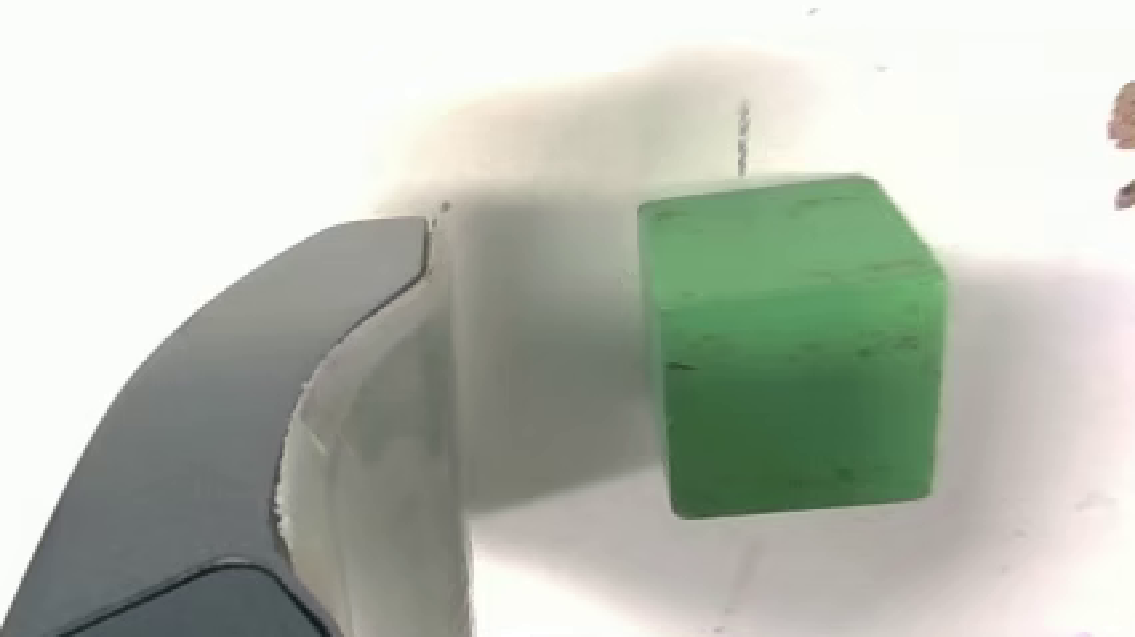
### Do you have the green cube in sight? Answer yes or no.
yes

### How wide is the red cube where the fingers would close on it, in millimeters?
I can't see the red cube here.

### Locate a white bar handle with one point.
I'd need a view that shows the white bar handle, and this one doesn't.

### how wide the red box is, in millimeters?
I can't tell, because I don't see any red box.

